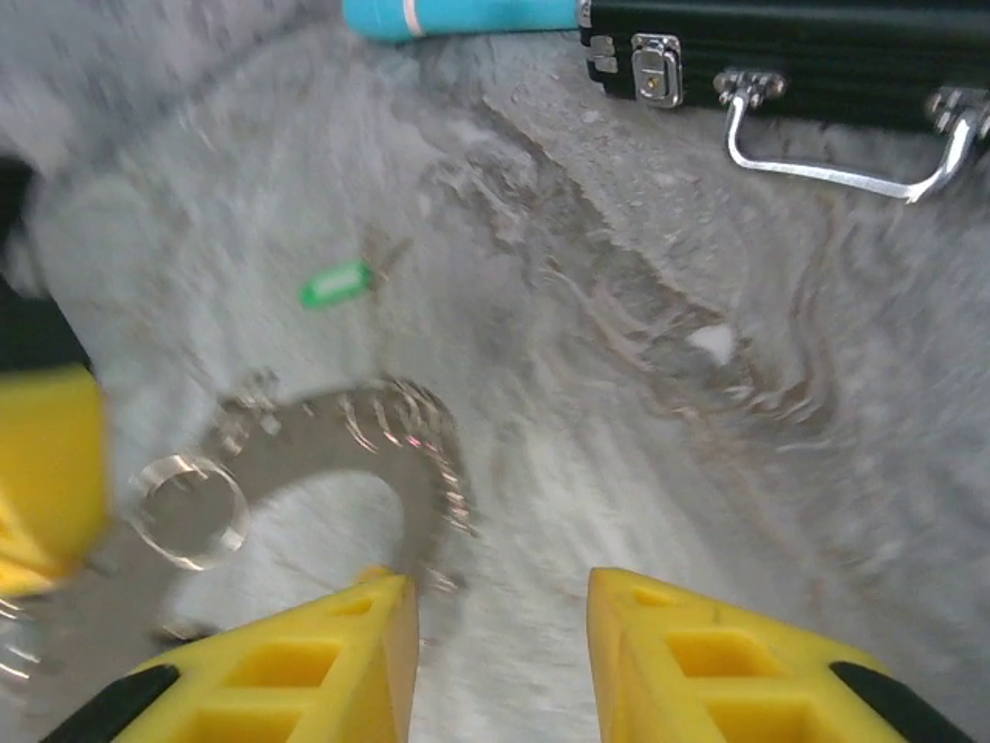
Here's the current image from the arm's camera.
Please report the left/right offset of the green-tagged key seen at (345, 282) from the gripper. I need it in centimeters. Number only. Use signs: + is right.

-9.1

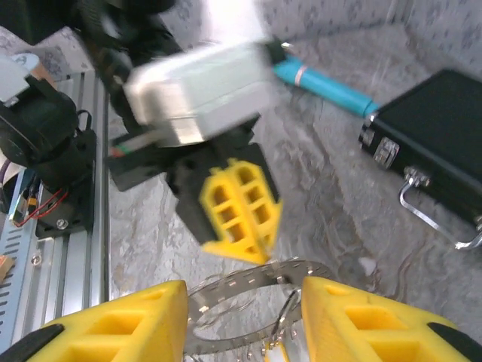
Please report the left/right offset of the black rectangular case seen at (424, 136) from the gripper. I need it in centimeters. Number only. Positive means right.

23.5

